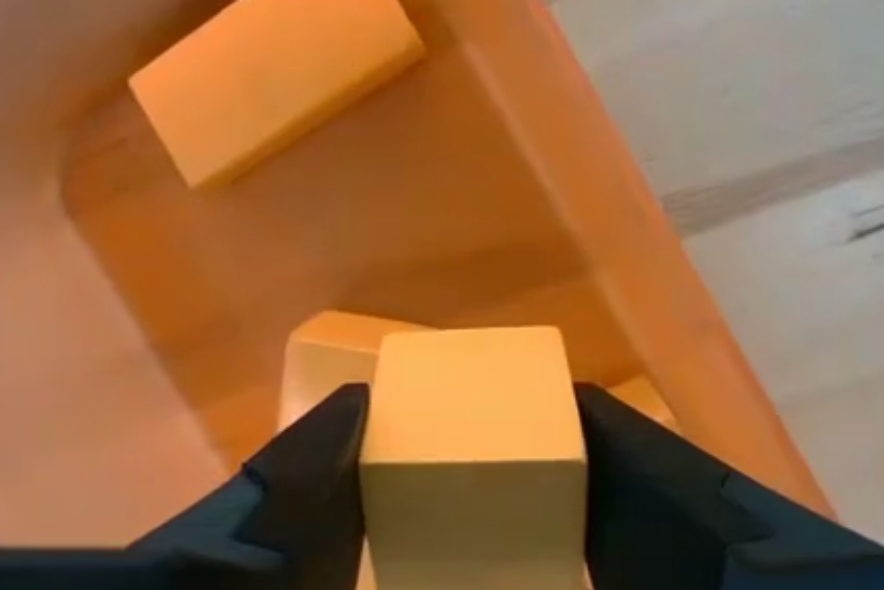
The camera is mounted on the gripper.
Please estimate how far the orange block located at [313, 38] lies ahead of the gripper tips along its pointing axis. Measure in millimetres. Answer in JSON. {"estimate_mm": 56}
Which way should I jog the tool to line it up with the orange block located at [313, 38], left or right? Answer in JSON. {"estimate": "left"}
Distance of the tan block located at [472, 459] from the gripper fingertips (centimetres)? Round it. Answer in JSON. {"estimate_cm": 3}
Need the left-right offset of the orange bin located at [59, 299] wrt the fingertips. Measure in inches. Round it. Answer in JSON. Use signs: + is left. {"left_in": 4}
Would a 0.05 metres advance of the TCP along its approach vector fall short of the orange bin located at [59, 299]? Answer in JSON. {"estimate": true}
